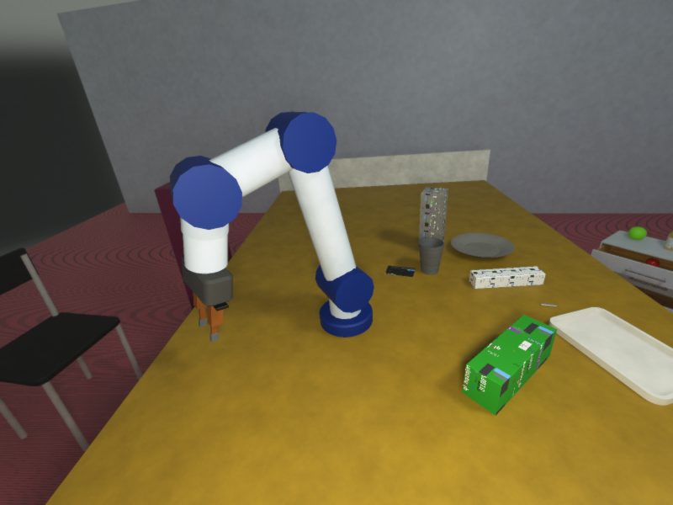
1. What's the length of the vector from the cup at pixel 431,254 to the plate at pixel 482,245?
29.5cm
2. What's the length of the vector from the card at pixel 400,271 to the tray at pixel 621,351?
53.6cm
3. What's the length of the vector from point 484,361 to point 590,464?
18.8cm
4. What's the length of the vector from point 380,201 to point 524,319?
108.5cm
